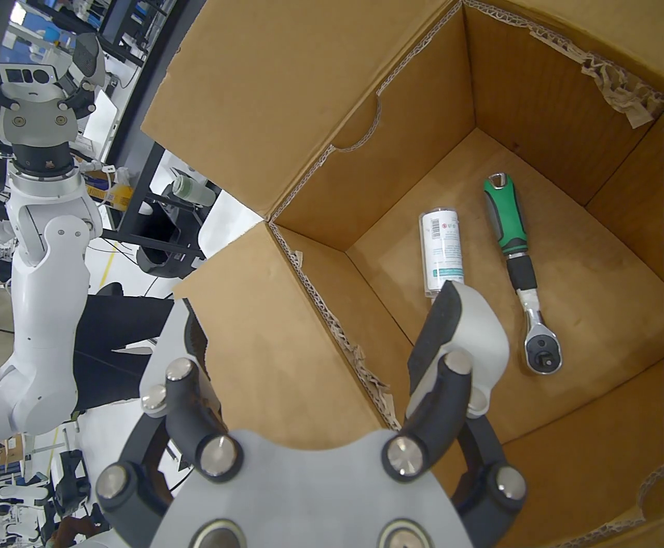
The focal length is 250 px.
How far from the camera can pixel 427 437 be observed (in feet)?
0.211

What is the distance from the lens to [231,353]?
9.08 inches

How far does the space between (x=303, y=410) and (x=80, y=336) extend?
0.823m

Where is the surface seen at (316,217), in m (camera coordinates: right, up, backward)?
(-0.012, 0.062, -0.284)

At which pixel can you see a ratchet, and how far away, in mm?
(517, 269), 245 mm

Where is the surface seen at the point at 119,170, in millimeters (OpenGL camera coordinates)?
(-534, 262, -616)

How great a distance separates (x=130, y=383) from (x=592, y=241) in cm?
107.5

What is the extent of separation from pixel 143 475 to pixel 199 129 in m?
0.229

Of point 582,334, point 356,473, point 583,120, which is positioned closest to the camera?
point 356,473

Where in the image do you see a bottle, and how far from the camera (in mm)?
(440,248), 265 mm

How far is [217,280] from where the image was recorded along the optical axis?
254mm

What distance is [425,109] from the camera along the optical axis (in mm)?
238

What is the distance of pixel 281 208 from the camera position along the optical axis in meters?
0.248

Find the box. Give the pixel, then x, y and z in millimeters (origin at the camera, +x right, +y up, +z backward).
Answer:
(517, 103), at (169, 150, -205)

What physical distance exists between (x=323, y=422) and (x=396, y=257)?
0.736ft

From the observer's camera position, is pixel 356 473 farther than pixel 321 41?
No

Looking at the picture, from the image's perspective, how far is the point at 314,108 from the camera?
0.204 meters

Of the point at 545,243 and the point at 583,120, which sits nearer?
the point at 583,120

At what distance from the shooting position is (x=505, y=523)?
6.1 centimetres

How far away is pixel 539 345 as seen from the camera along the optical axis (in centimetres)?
22.6
